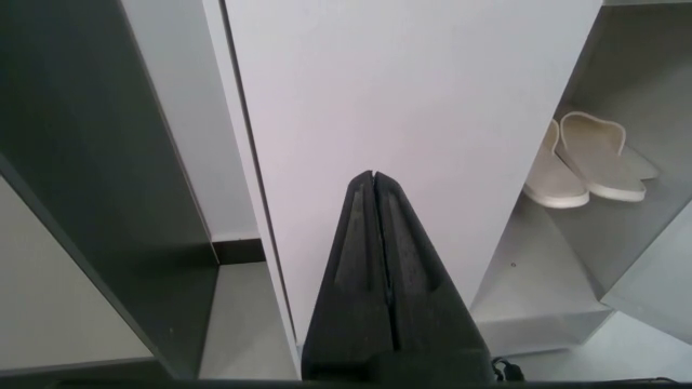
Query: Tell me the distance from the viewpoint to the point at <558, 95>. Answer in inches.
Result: I'd say 11 inches.
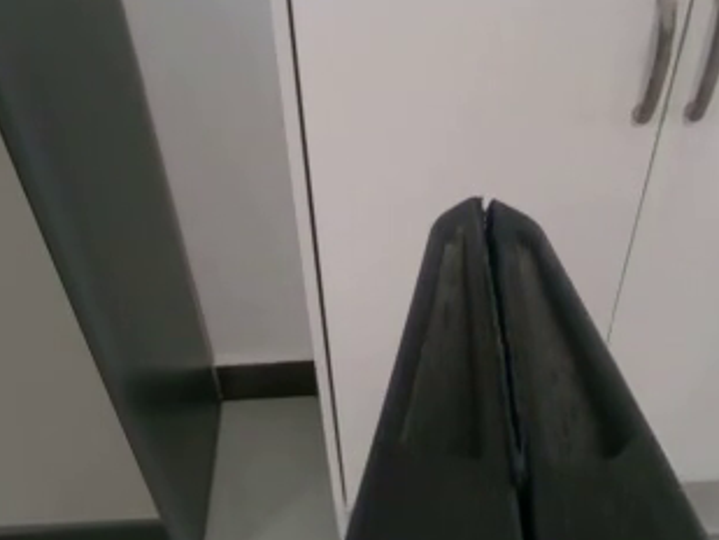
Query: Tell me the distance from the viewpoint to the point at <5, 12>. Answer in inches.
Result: I'd say 19 inches.
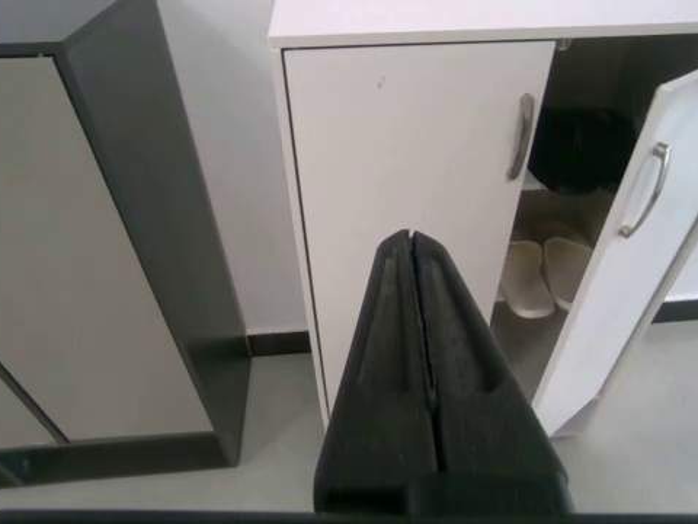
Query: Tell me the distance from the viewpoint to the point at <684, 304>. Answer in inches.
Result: I'd say 42 inches.
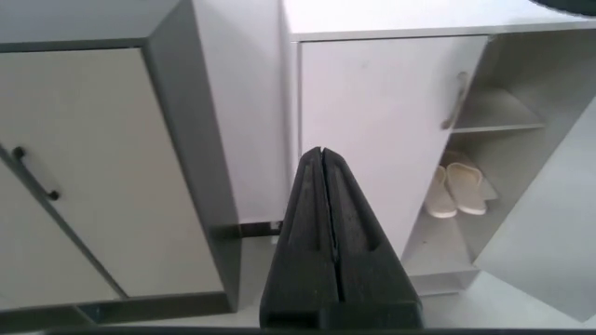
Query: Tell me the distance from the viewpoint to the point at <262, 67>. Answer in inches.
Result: I'd say 26 inches.
